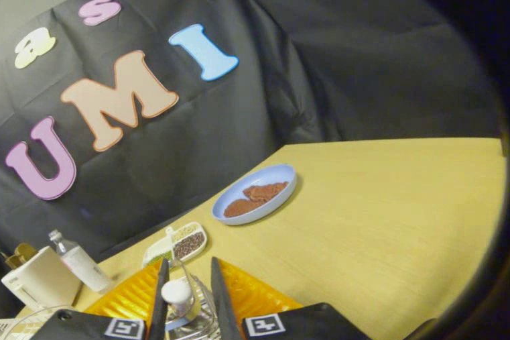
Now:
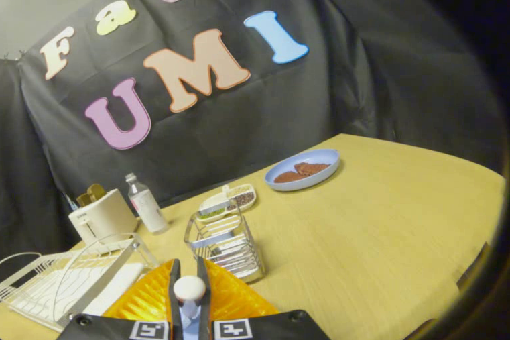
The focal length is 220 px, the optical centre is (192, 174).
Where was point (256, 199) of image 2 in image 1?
[207, 240]
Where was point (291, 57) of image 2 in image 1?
[221, 72]
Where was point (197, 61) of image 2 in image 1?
[119, 89]
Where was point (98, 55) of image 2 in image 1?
[16, 93]
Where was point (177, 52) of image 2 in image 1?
[97, 81]
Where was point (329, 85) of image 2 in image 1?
[265, 96]
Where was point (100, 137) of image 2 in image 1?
[25, 188]
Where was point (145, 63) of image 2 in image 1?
[63, 97]
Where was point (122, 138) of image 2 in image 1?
[48, 187]
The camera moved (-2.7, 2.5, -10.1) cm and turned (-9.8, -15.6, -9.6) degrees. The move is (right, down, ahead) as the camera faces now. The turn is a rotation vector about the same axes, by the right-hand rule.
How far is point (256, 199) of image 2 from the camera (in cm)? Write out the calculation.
Match in image 1: (207, 240)
Lens distortion: too large to triangulate
Depth by eye ~ 49.8 cm
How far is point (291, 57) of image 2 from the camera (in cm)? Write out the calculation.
Match in image 1: (221, 72)
Lens distortion: too large to triangulate
Depth by eye ~ 67.4 cm
